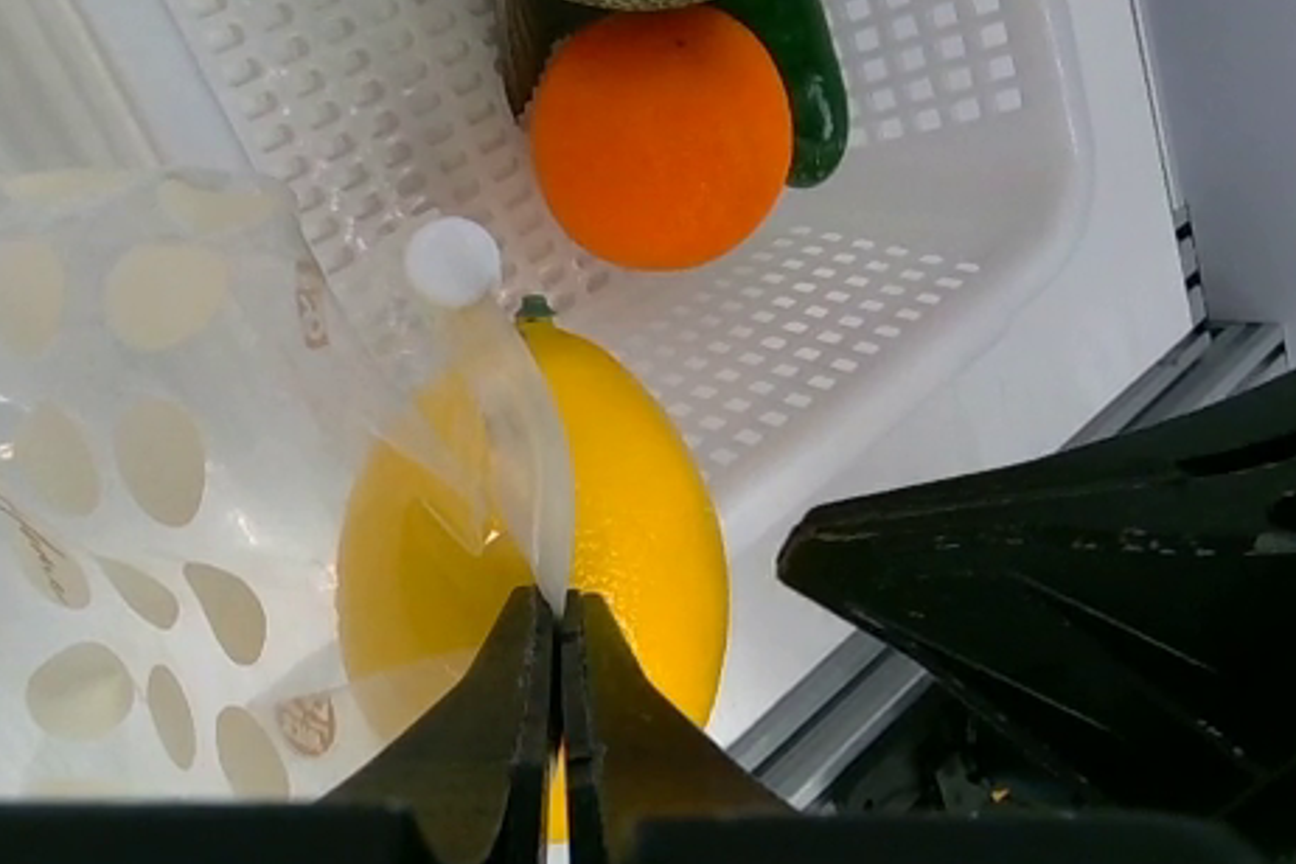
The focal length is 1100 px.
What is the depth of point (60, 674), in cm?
28.3
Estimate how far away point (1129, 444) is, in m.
0.176
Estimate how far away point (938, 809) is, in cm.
49.7
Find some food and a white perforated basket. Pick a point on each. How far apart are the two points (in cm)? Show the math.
Food: at (660, 113), depth ≈ 29.3 cm
White perforated basket: at (335, 21), depth ≈ 31.1 cm
Offset across the image ≈ 9.7 cm
Depth offset = 31.1 - 29.3 = 1.8 cm
Straight-line distance = sqrt(offset across the image^2 + depth offset^2) = sqrt(9.7^2 + 1.8^2) = 9.9 cm
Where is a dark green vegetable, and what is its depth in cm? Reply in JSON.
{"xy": [778, 1], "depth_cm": 33.5}
